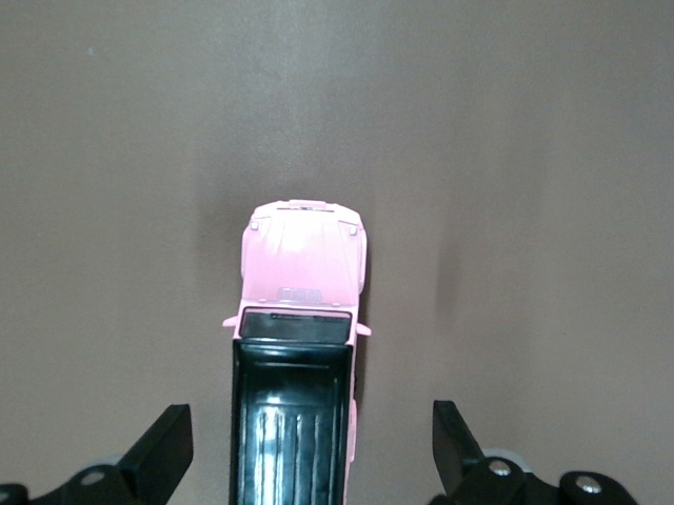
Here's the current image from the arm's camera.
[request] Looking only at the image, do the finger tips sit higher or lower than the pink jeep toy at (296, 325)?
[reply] Lower
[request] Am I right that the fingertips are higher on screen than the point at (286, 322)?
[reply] No
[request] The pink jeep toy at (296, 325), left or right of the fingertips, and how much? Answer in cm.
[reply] Left 0.6 cm
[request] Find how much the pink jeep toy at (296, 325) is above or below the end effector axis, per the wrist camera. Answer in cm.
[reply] Up 3.8 cm
